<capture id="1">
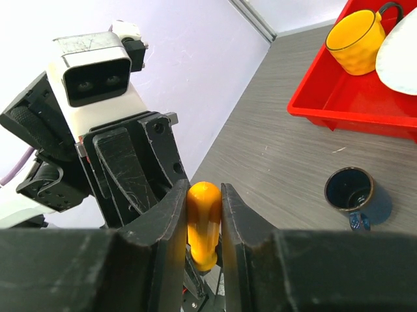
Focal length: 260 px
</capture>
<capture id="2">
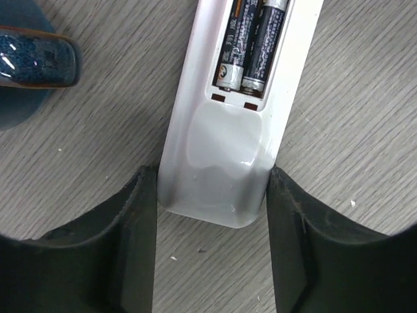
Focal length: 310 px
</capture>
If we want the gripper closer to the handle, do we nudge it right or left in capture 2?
left
